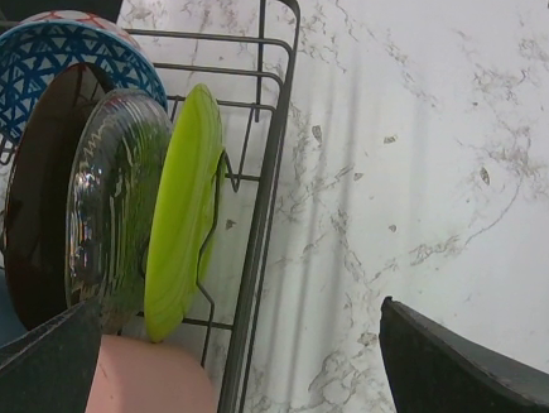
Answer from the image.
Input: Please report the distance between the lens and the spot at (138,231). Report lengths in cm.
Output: ~25.6 cm
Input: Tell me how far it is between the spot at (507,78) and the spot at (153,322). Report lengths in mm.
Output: ~335 mm
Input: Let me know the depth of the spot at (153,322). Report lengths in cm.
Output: ~24.0 cm
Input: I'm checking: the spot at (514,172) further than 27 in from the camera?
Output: no
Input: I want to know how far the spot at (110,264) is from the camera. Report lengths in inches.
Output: ~9.3 in
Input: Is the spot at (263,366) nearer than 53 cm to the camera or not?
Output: yes
